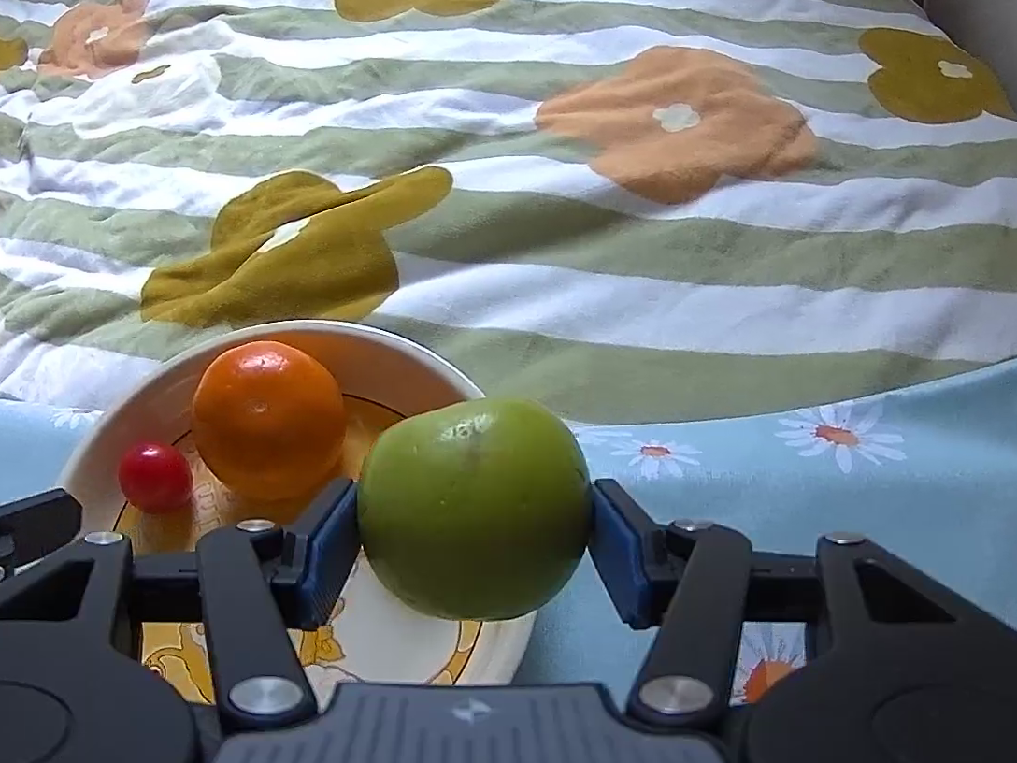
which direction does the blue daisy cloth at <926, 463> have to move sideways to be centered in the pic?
left

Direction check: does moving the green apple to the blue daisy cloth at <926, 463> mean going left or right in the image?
right

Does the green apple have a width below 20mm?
no

